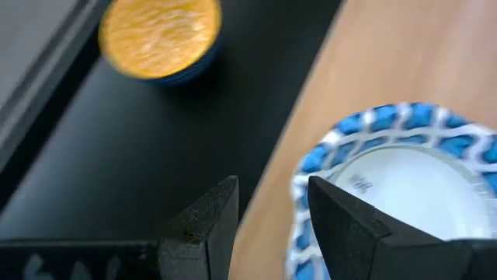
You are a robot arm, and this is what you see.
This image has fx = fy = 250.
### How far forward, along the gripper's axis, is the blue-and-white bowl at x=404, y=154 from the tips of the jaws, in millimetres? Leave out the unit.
79

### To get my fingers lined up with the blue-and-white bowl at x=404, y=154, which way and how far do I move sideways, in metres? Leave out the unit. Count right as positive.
0.107

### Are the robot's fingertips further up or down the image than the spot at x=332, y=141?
down

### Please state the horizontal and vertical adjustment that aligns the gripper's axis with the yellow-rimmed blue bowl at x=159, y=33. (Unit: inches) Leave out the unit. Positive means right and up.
-4.8, 3.0

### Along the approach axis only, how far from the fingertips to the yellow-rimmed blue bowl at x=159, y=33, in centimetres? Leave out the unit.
23.4

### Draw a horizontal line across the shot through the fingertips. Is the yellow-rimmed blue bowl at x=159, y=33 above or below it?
above

